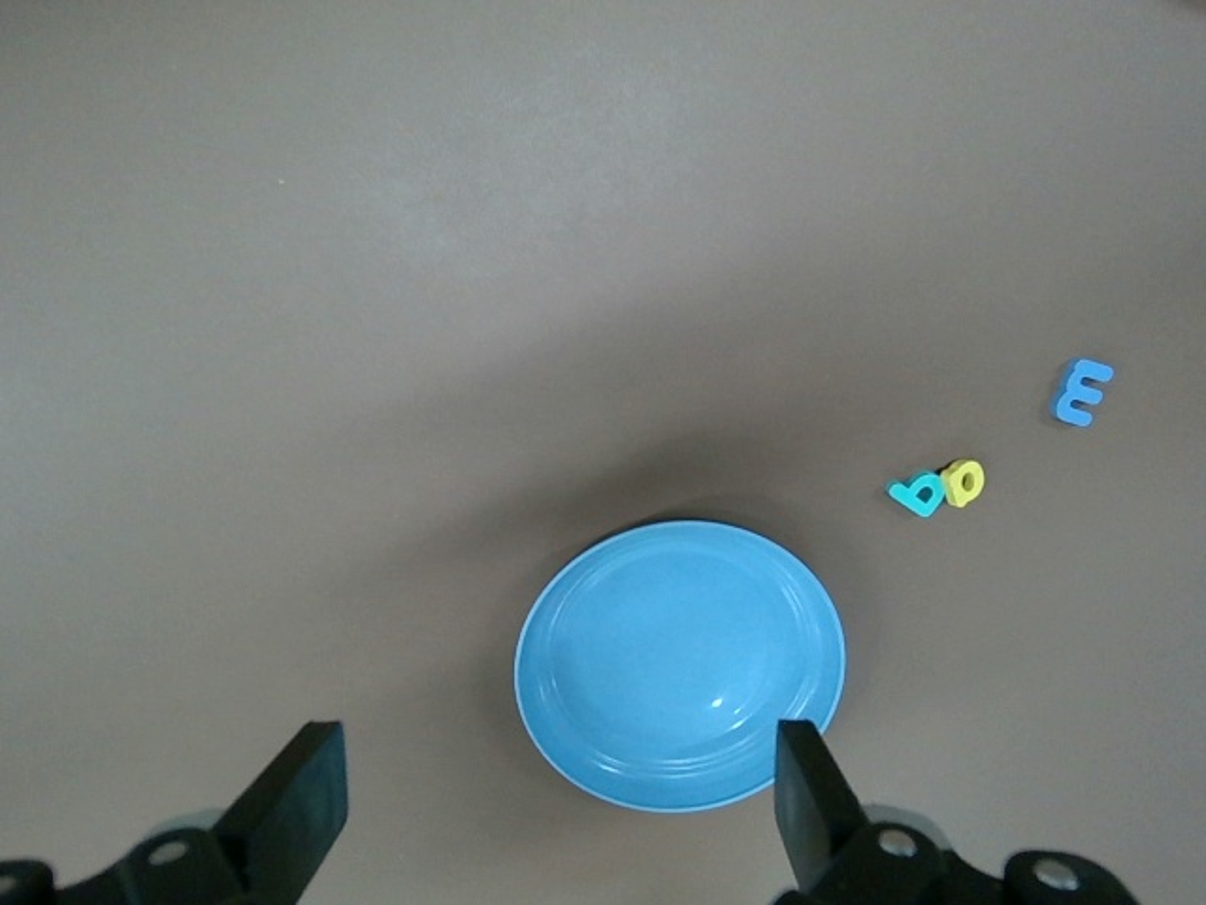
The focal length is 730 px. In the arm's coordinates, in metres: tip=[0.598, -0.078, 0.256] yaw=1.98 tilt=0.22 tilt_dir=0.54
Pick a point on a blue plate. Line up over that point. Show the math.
Blue plate: at (684, 636)
Spot straight below the gripper: (576, 432)
Offset right in the picture ≈ 0.063 m
Offset up in the picture ≈ -0.130 m
Picture right, in the arm's axes = (cos(yaw), sin(yaw)) = (cos(1.98), sin(1.98)) = (-0.398, 0.917)
Picture up, in the arm's axes = (-sin(yaw), cos(yaw)) = (-0.917, -0.398)
Move = offset right × picture right + offset up × picture up = 0.063 × (-0.398, 0.917) + (-0.130) × (-0.917, -0.398) = (0.094, 0.110) m
Target = tip + move = (0.598, -0.078) + (0.094, 0.110) = (0.692, 0.032) m
Length of the move = √(0.094² + 0.110²) = 0.145 m
Lined up already (within 0.02 m)? 0.145 ≥ 0.02, so no
